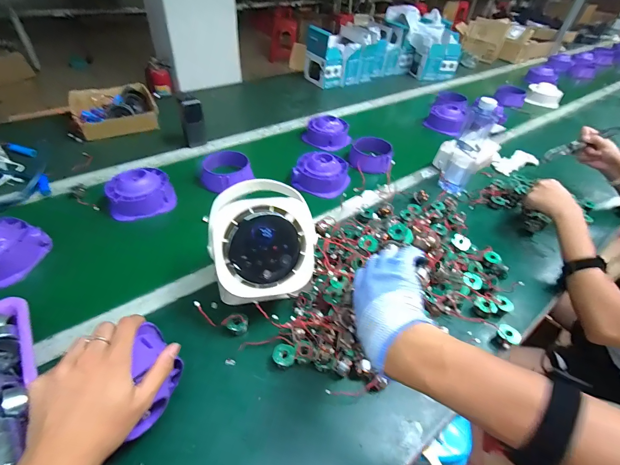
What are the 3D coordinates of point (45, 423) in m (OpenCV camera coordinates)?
(-0.226, 0.164, 0.269)

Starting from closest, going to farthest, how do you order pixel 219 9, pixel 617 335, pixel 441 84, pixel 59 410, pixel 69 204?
pixel 59 410 → pixel 617 335 → pixel 69 204 → pixel 441 84 → pixel 219 9

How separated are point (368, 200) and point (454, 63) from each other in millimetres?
1085

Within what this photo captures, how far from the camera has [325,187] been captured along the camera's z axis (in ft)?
2.54

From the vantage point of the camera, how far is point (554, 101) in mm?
1338

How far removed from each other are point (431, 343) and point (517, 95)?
143.4 cm

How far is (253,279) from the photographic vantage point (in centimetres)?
45.8

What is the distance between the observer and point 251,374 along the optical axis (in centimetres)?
45.9

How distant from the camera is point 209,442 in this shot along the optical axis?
0.40 metres

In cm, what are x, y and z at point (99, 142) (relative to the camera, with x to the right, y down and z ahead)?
(-57.7, -24.8, 86.5)

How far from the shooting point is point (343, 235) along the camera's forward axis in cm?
65.7

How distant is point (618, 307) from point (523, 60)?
1774 mm

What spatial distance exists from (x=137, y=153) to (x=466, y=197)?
912 millimetres

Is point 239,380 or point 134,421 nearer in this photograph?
point 134,421

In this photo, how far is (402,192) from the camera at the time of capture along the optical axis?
809mm

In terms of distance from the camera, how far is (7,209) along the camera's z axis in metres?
0.66

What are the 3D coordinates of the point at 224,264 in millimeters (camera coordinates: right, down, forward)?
(-123, 46, 454)

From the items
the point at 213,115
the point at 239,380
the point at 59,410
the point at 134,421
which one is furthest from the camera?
the point at 213,115

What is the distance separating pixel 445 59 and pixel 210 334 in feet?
4.90

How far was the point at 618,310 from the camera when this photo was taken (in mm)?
535

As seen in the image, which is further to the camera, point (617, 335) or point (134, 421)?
point (617, 335)

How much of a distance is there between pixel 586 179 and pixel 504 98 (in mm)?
620

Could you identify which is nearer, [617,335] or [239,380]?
[239,380]
